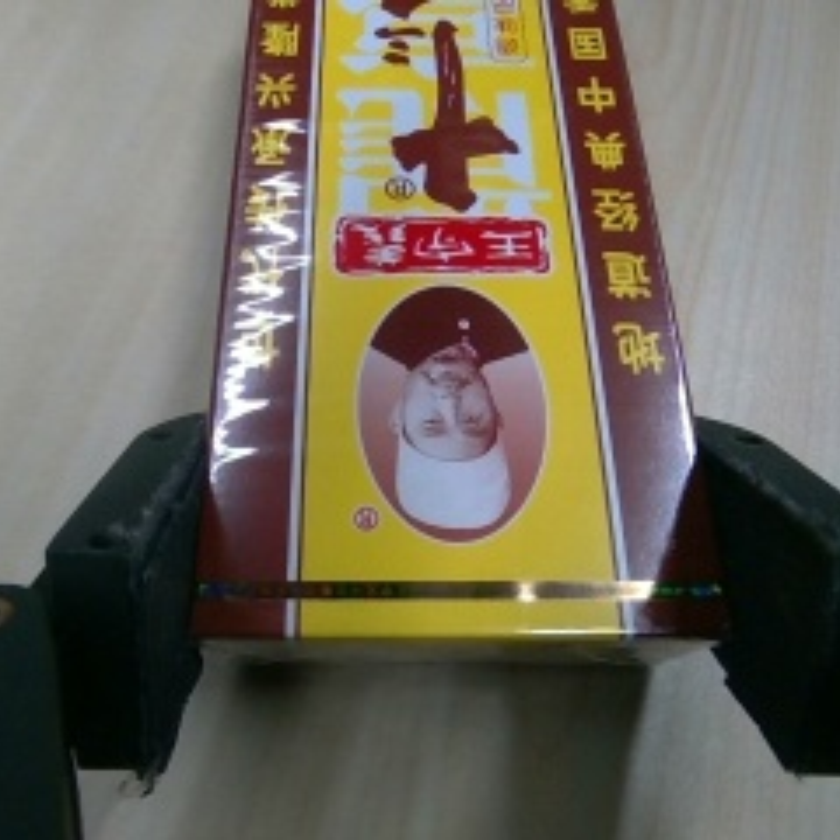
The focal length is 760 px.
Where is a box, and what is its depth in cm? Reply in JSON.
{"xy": [456, 505], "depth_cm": 7.8}
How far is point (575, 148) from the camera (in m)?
0.101
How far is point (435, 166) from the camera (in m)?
0.099
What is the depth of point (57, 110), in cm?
14.1
